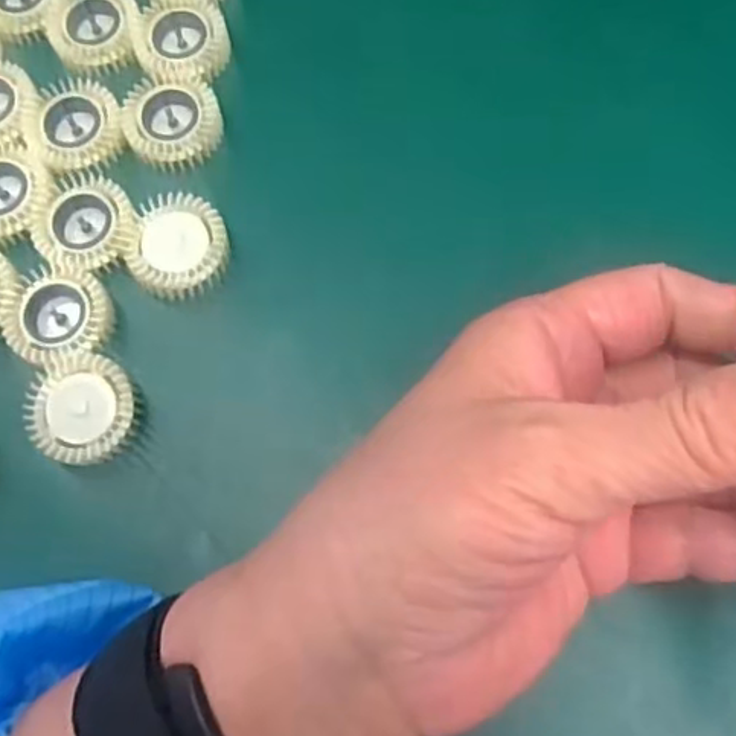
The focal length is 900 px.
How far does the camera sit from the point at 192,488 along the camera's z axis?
27.8 cm

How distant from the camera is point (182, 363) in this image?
28.0 centimetres

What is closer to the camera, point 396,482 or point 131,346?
point 396,482

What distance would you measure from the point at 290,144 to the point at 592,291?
12.5 cm

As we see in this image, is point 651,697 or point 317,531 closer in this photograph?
point 317,531

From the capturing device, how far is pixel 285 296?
0.283 meters

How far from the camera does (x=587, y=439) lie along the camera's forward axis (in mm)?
173

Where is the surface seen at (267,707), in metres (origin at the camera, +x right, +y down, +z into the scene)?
(-0.020, 0.065, 0.182)

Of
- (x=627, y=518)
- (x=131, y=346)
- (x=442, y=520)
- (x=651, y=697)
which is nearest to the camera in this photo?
(x=442, y=520)

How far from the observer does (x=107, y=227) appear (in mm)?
283

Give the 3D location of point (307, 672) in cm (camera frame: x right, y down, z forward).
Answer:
(-1.2, 5.8, 18.0)

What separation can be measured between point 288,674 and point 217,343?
0.125 m

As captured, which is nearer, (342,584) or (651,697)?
(342,584)

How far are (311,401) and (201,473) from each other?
1.56 inches

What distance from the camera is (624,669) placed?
256 mm

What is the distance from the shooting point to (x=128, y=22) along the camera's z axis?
0.999 ft

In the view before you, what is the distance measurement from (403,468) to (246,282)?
4.81 inches

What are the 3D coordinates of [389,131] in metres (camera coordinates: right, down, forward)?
(0.007, -0.079, 0.295)

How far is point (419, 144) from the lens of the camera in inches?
11.52

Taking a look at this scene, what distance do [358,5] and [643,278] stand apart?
15.9cm

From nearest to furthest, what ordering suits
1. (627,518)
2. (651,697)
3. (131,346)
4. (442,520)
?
(442,520)
(627,518)
(651,697)
(131,346)

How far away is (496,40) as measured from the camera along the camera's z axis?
30.5 cm
